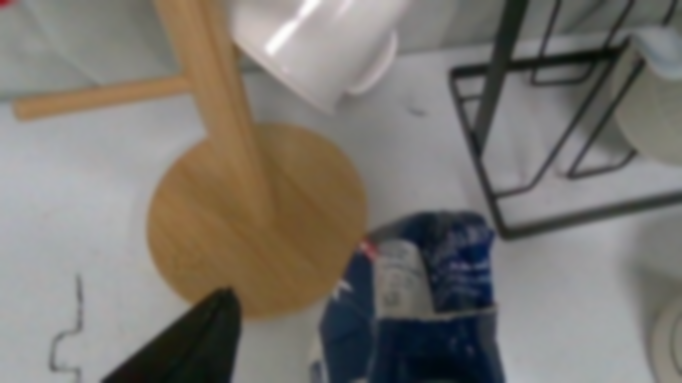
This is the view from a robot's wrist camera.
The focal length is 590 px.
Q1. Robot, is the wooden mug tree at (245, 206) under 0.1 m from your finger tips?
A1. no

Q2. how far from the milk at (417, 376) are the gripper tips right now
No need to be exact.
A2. about 0.03 m

